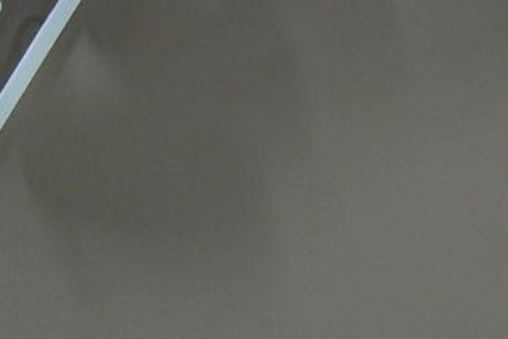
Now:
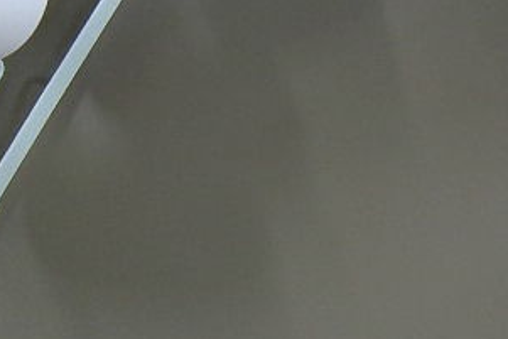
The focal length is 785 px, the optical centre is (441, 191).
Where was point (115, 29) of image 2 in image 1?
out of view
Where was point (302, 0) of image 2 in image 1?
out of view
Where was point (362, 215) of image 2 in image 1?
[356, 154]
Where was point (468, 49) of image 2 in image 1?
out of view
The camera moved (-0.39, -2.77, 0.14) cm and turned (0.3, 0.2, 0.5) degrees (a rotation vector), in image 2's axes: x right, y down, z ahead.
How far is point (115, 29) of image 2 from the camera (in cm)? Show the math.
Same point in image 1: out of view, so can't triangulate
Estimated depth ≈ 39.6 cm
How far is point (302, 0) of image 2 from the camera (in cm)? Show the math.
Same point in image 1: out of view, so can't triangulate
Estimated depth ≈ 39.7 cm
